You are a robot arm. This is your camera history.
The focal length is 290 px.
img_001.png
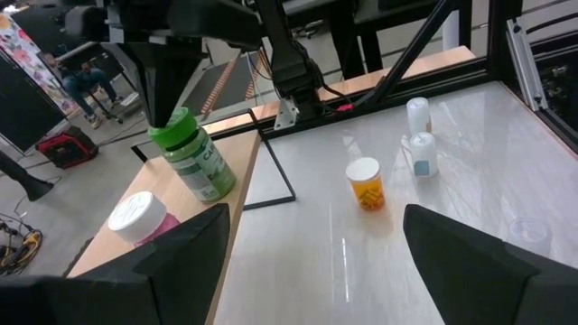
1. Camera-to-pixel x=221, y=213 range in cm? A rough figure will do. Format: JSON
{"estimate_cm": 10}
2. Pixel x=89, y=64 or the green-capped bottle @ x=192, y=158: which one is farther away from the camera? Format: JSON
{"estimate": "pixel x=89, y=64"}
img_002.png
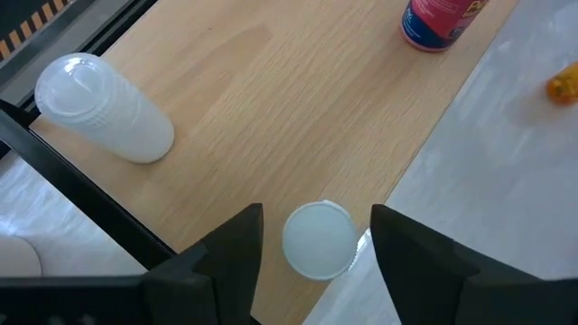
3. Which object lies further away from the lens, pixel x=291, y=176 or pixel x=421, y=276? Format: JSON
{"estimate": "pixel x=291, y=176"}
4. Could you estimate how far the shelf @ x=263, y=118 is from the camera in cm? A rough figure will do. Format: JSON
{"estimate_cm": 18}
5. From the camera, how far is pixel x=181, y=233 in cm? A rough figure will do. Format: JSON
{"estimate_cm": 16}
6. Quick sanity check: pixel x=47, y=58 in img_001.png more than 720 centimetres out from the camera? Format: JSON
{"estimate": false}
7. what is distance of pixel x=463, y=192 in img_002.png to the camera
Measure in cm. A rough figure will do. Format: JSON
{"estimate_cm": 31}
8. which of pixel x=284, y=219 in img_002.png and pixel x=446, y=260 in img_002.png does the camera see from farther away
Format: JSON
{"estimate": "pixel x=284, y=219 in img_002.png"}
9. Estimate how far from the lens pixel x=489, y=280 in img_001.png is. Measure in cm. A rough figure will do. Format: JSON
{"estimate_cm": 7}
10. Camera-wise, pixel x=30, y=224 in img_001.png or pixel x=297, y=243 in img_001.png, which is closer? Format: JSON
{"estimate": "pixel x=297, y=243 in img_001.png"}
